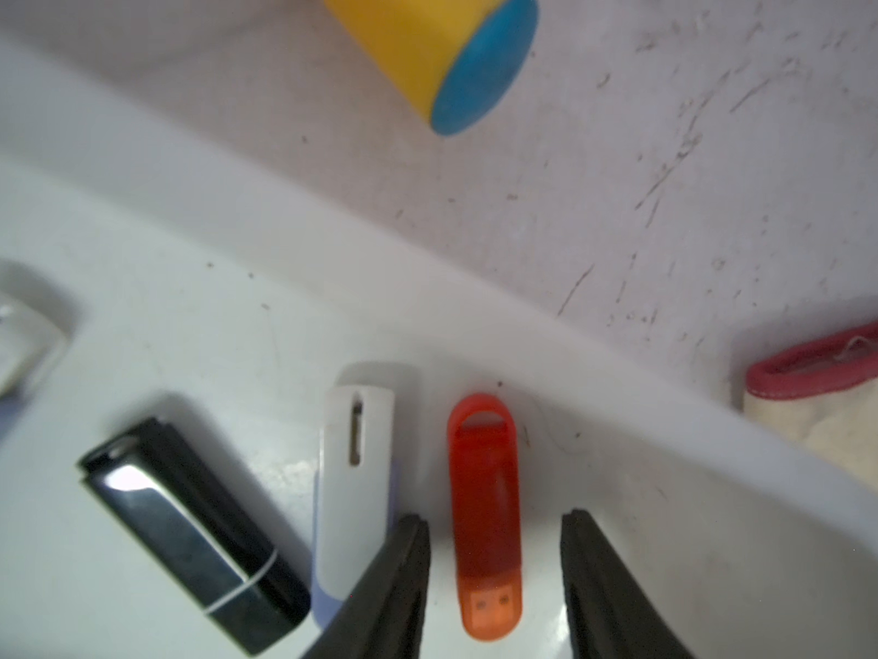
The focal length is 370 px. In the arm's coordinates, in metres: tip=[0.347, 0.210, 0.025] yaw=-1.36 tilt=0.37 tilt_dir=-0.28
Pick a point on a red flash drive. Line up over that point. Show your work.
Red flash drive: at (483, 431)
Where the gripper would land: (496, 534)
Offset right in the picture ≈ -0.004 m
Offset up in the picture ≈ 0.026 m
Picture right, in the arm's axes = (cos(yaw), sin(yaw)) = (cos(-1.36), sin(-1.36)) = (0.209, -0.978)
Picture up, in the arm's axes = (-sin(yaw), cos(yaw)) = (0.978, 0.209)
Move = offset right × picture right + offset up × picture up = -0.004 × (0.209, -0.978) + 0.026 × (0.978, 0.209) = (0.025, 0.009) m
Target = tip + move = (0.347, 0.210) + (0.025, 0.009) = (0.372, 0.219) m
Distance to move = √(0.025² + 0.009²) = 0.027 m
Already lined up (within 0.02 m)? 0.027 ≥ 0.02, so no
